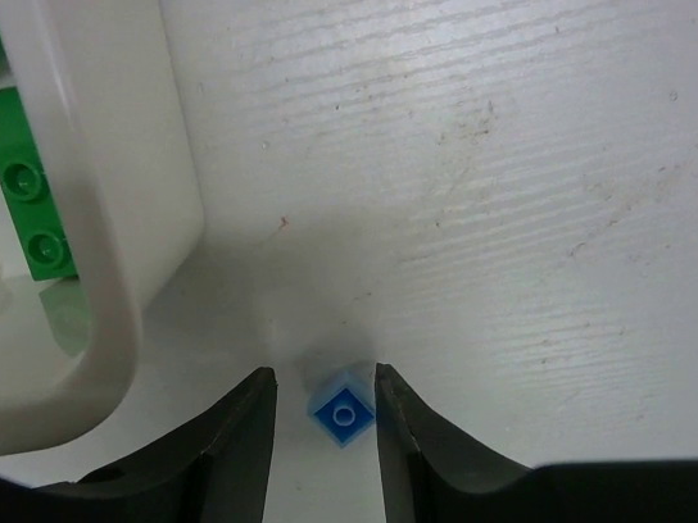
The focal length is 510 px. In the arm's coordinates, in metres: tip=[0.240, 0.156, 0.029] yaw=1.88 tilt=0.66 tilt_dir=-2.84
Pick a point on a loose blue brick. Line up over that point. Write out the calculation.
Loose blue brick: at (340, 415)
Spot straight below the gripper: (325, 369)
Error right in the picture ≈ 0.005 m
Error up in the picture ≈ -0.012 m
Picture right, in the arm's axes = (cos(yaw), sin(yaw)) = (cos(1.88), sin(1.88)) = (-0.304, 0.953)
Picture up, in the arm's axes = (-sin(yaw), cos(yaw)) = (-0.953, -0.304)
Move = error right * picture right + error up * picture up = 0.005 * (-0.304, 0.953) + (-0.012) * (-0.953, -0.304) = (0.010, 0.008) m
Goal = tip + move = (0.240, 0.156) + (0.010, 0.008) = (0.250, 0.164) m
Distance to move = sqrt(0.010^2 + 0.008^2) = 0.013 m
Lined up already (within 0.02 m)? 0.013 < 0.02, so yes
